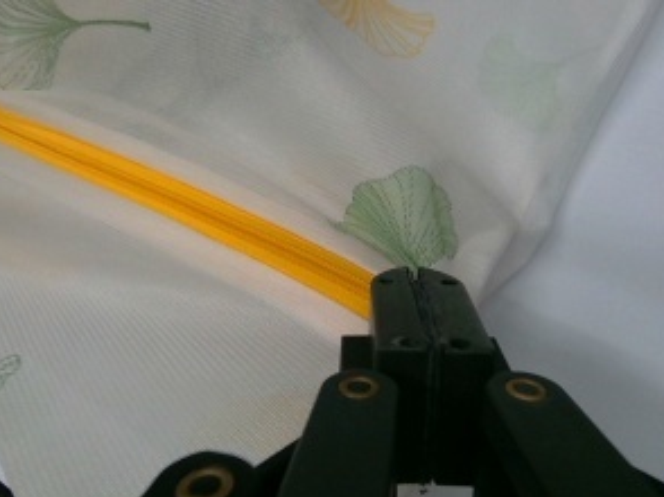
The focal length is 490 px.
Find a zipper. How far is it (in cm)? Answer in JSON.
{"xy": [166, 204], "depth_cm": 18.5}
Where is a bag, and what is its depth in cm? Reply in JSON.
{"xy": [224, 102], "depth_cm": 19.5}
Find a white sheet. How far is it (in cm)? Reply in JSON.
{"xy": [651, 227], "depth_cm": 15.6}
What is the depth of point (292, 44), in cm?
18.8
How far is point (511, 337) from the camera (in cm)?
14.8
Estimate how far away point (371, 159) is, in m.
0.17
